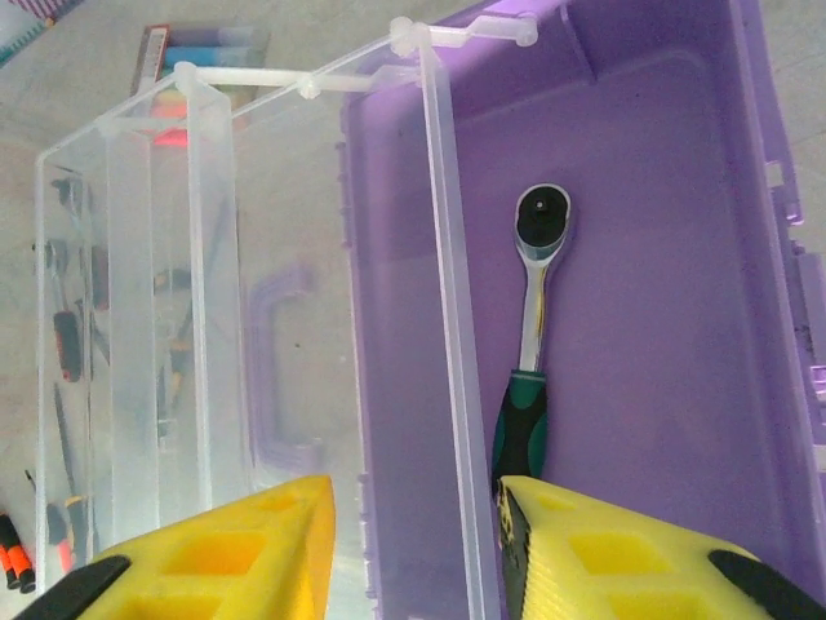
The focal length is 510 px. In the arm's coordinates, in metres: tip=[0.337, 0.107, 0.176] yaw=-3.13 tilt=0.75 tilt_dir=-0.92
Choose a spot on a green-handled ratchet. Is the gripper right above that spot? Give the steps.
Green-handled ratchet: at (529, 375)
Spot straight below the gripper: (587, 423)
Error right in the picture ≈ -0.023 m
Error up in the picture ≈ 0.022 m
Picture right, in the arm's axes = (cos(yaw), sin(yaw)) = (cos(-3.13), sin(-3.13)) = (-1.000, -0.012)
Picture up, in the arm's axes = (-sin(yaw), cos(yaw)) = (0.012, -1.000)
Move = error right × picture right + error up × picture up = -0.023 × (-1.000, -0.012) + 0.022 × (0.012, -1.000) = (0.023, -0.022) m
New position = tip + move = (0.337, 0.107) + (0.023, -0.022) = (0.360, 0.085) m
Distance to move = √(0.023² + (-0.022)²) = 0.032 m
Lined up (within 0.02 m)? 0.032 ≥ 0.02, so no
